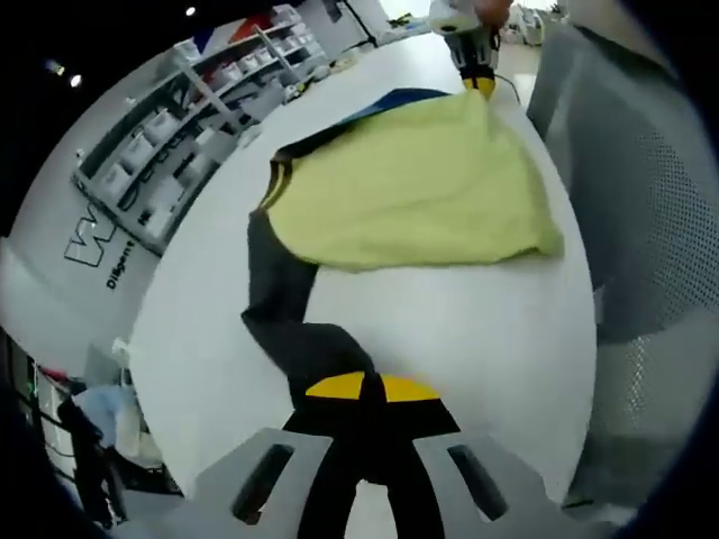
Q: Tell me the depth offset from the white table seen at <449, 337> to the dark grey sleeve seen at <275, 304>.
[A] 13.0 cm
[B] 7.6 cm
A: [B] 7.6 cm
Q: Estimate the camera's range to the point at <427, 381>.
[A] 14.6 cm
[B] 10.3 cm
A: [A] 14.6 cm
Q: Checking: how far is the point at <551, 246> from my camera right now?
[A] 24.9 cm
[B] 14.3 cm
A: [B] 14.3 cm
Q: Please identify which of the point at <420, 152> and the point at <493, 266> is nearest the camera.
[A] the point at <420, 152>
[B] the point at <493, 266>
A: [B] the point at <493, 266>
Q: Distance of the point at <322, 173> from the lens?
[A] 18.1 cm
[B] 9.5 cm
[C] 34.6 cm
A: [C] 34.6 cm
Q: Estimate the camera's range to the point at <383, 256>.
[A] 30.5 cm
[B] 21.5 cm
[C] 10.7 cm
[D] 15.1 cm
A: [B] 21.5 cm
